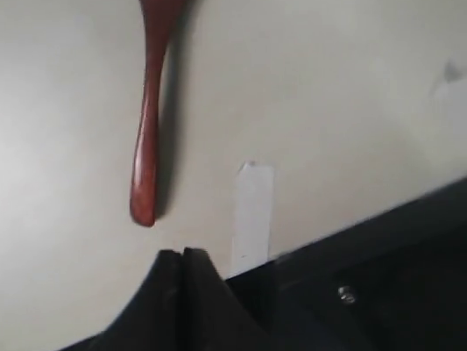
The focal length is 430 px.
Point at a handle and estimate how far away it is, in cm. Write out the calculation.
Position in the image: (145, 169)
Edges: (141, 224), (153, 42)
Apparent span = sqrt((153 - 141)^2 + (224 - 42)^2) = 182 px
Physical span: about 9.8 cm
Depth = focal length * physical span / apparent span = 430 * 9.8 / 182 = 23.2 cm
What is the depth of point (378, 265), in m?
0.212
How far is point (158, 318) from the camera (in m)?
0.081
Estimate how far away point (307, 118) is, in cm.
21.2
